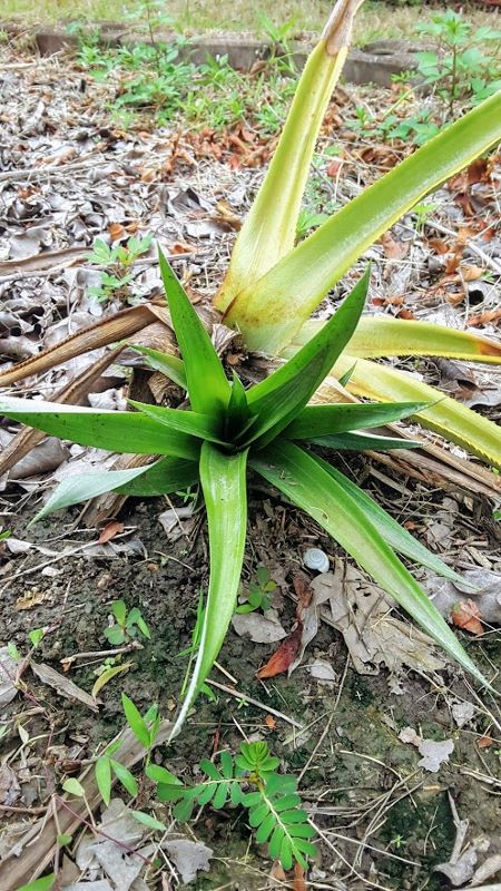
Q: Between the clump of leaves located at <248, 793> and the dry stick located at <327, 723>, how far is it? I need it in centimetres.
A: Roughly 6.7cm.
